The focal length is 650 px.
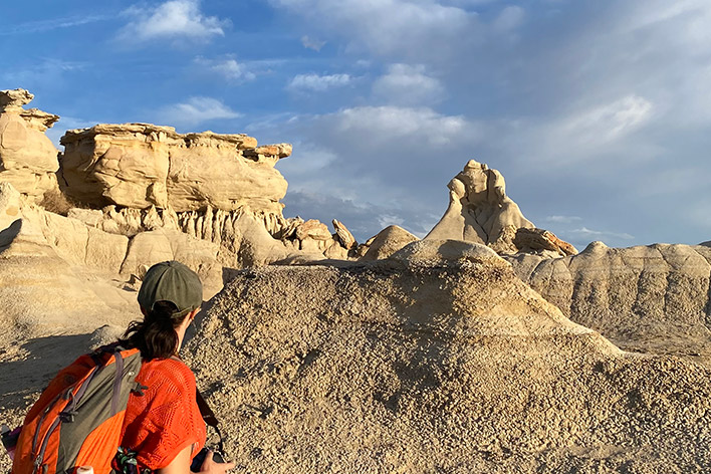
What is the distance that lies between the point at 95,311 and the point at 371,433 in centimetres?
1174

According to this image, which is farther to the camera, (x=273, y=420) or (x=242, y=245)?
(x=242, y=245)

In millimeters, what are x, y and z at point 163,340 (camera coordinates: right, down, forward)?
(-620, 332, 2074)

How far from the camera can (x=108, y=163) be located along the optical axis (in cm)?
2544

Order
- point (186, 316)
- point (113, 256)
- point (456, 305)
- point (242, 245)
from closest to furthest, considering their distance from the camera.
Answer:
1. point (186, 316)
2. point (456, 305)
3. point (113, 256)
4. point (242, 245)

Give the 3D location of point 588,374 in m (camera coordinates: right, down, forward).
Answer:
(1.89, 1.11, 5.45)

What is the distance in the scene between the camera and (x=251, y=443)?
4947 mm

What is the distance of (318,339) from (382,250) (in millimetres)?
16418

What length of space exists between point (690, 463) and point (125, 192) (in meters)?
24.4

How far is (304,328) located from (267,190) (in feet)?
75.3

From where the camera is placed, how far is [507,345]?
560 centimetres

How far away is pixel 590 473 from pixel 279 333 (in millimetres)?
2818

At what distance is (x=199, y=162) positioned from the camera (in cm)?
2706

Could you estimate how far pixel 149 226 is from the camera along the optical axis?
83.5 ft

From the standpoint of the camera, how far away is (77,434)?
1.83 meters

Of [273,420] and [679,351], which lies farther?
[679,351]

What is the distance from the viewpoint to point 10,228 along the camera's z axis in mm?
16992

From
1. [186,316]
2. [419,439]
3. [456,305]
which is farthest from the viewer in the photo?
[456,305]

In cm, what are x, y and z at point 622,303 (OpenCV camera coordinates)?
(615, 152, 1550)

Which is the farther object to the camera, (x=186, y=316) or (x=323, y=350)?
(x=323, y=350)

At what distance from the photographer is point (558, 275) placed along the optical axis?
657 inches

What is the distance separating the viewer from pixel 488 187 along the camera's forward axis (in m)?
28.4

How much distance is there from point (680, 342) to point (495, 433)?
933 cm
